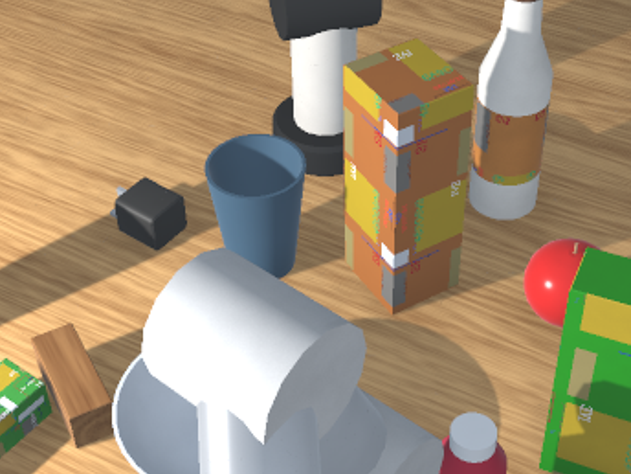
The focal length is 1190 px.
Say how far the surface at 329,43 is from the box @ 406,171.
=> That's roughly 19.9 centimetres.
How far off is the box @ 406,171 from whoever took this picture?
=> It's about 88.0 centimetres away.
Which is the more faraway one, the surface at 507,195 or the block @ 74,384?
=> The surface at 507,195, by depth.
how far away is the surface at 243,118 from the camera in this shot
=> 117.7 centimetres from the camera.
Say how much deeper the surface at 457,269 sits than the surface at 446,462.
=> Roughly 21.1 centimetres farther from the camera.
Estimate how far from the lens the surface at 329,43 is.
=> About 102.9 centimetres from the camera.
